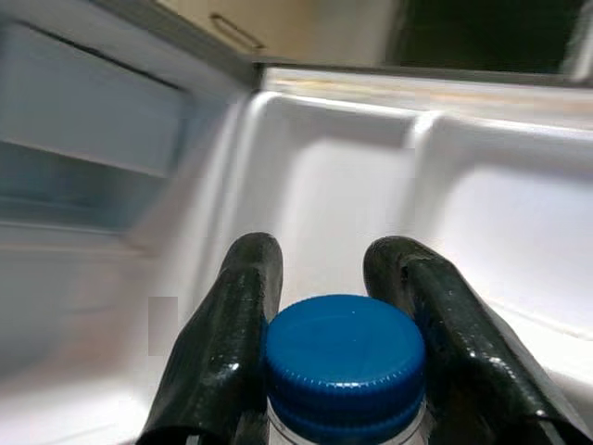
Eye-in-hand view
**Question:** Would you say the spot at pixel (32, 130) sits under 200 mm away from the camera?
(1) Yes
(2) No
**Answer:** (2)

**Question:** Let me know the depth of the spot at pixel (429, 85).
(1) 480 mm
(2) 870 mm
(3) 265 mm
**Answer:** (3)

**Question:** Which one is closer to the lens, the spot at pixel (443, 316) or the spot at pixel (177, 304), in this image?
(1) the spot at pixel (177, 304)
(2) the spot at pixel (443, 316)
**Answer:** (2)

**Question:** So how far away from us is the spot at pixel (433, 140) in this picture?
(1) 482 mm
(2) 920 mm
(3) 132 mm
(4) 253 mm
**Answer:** (4)

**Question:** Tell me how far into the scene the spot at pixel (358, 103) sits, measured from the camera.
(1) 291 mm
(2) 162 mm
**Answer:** (1)

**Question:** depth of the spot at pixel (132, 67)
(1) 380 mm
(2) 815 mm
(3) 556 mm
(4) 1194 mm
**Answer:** (1)

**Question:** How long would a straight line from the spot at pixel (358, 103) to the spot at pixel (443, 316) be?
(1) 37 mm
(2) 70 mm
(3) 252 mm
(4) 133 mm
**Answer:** (3)

